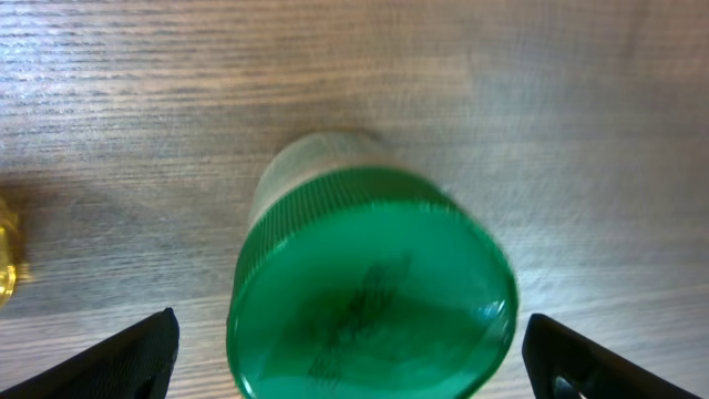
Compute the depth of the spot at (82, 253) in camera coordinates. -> 14.5 cm
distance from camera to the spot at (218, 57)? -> 13.0 cm
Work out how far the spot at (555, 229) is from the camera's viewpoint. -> 18.0 cm
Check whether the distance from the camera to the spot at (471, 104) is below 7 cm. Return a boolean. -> false
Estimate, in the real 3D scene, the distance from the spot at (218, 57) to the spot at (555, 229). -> 17.3 cm
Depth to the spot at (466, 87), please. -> 14.8 cm
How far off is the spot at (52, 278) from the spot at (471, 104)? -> 18.9 cm
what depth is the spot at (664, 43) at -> 15.6 cm
